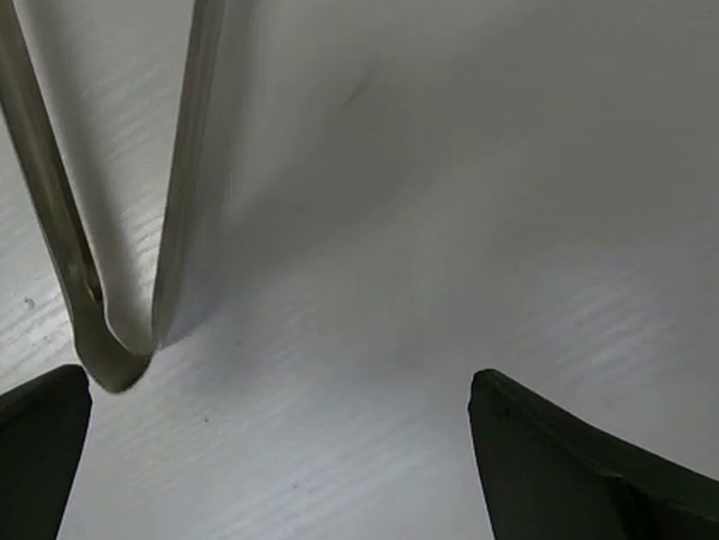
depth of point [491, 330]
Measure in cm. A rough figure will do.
18 cm.
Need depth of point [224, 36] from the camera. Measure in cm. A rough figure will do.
17 cm.
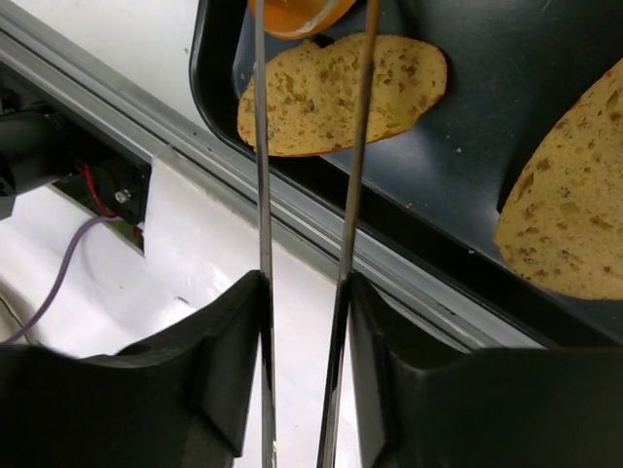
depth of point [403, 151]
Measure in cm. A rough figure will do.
22 cm.
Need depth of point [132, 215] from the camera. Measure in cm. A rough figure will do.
34 cm.
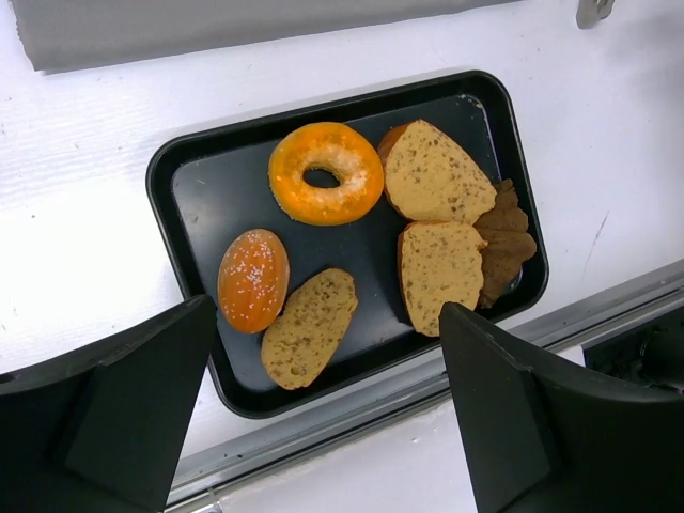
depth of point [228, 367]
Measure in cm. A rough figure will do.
36 cm.
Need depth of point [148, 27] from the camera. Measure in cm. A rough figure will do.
32 cm.
